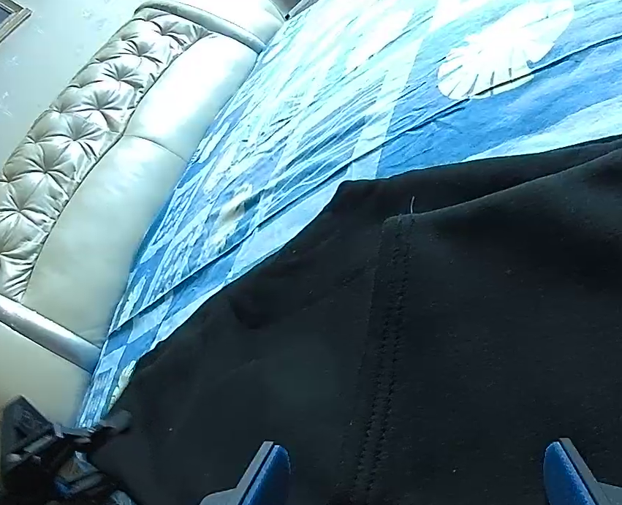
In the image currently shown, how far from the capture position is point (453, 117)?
0.929ft

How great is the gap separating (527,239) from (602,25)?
0.637 ft

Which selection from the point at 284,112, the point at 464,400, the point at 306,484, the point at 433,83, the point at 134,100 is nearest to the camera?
the point at 464,400

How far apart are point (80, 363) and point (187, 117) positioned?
80.5cm

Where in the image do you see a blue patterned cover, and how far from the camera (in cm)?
(560,26), 25.1 cm

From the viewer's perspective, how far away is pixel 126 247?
3.738 ft

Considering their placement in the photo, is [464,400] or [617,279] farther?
[464,400]

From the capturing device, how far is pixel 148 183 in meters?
1.228

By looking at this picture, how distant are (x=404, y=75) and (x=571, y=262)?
32.4 centimetres

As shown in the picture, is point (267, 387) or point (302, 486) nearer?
point (302, 486)

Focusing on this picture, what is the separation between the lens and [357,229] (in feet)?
0.867

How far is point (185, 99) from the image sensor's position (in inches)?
54.87

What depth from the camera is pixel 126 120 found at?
4.250 feet

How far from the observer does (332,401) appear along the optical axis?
0.201 meters

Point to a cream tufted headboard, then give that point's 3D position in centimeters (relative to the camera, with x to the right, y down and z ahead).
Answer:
[70,209], at (-66.7, -14.3, 110.7)

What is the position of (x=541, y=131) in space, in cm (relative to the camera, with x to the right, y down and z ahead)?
(11.7, -6.9, 21.0)

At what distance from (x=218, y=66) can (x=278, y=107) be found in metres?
0.871

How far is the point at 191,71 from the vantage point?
145.0 cm

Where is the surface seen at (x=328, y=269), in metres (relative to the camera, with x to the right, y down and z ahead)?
(0.010, 0.010, 0.268)
